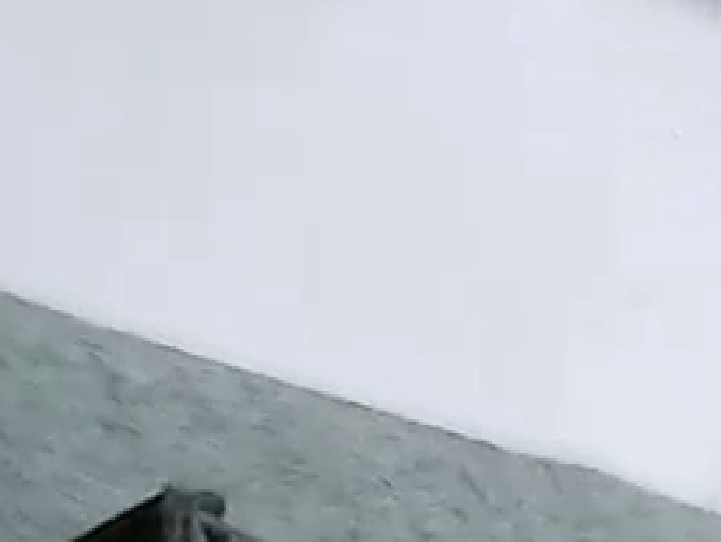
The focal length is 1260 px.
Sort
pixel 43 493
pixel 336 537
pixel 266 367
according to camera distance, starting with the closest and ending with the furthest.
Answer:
pixel 43 493 → pixel 336 537 → pixel 266 367

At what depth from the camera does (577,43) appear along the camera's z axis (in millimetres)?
502

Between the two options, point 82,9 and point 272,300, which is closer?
point 82,9

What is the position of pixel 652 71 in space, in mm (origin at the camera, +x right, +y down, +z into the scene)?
(113, -77, 517)

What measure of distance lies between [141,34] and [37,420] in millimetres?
143

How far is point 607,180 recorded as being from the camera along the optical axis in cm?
53.6

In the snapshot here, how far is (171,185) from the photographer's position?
1.583 ft

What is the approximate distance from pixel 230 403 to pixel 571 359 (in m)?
0.17

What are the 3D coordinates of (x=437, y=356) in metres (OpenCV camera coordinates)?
(0.033, 0.037, 0.555)

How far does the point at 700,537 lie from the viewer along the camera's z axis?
0.60 metres

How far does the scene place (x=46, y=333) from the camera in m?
0.47

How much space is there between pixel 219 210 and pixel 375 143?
6.6 centimetres

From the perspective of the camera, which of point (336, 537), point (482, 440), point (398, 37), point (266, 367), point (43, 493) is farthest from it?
point (482, 440)

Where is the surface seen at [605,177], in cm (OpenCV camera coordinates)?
(9.9, -3.8, 53.5)

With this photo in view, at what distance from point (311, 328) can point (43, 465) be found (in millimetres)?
164

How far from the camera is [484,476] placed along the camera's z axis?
1.788ft

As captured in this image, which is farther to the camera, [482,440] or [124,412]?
[482,440]

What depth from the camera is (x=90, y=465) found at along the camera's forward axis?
16.01 inches

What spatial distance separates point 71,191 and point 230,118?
2.61 inches

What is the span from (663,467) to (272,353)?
0.21m

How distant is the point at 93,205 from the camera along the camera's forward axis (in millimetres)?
478

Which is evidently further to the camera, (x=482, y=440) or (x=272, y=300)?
(x=482, y=440)

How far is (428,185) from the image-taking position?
514 millimetres
